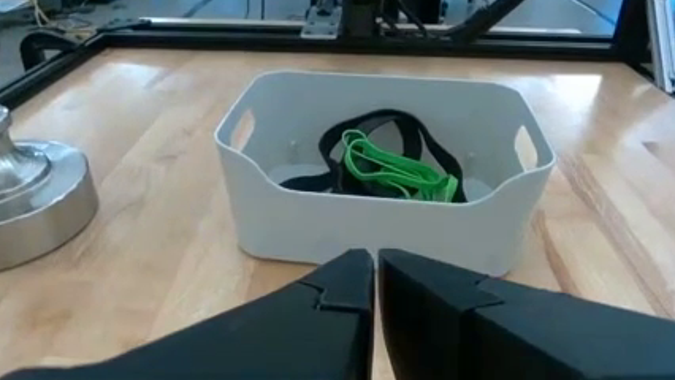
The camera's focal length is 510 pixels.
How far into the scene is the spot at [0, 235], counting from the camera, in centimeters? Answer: 31.1 centimeters.
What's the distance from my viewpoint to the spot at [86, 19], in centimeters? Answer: 321.0 centimeters.
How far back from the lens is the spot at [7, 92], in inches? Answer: 20.8 inches.
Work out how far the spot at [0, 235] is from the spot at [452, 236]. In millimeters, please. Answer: 277 millimeters.
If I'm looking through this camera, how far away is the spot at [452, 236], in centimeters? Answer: 30.2 centimeters.
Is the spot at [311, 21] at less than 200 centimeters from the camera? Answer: Yes.
